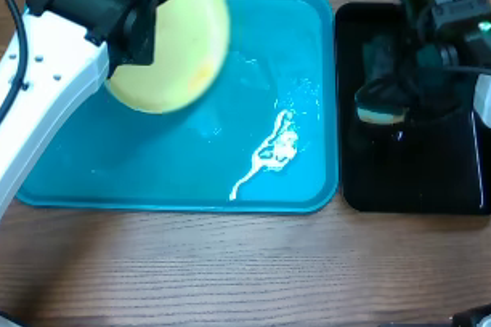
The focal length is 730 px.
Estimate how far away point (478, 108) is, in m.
0.567
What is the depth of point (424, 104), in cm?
73.9
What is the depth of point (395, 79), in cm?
73.3
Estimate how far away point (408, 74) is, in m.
0.699
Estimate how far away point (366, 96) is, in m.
0.742
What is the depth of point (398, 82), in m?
0.727
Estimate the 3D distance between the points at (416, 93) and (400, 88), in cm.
2.5
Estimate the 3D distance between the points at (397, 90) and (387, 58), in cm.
3.4
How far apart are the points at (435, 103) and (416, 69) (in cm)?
8.1
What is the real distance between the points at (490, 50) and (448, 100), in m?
0.201
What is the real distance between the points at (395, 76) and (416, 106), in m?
0.039
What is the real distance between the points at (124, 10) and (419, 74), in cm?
30.9
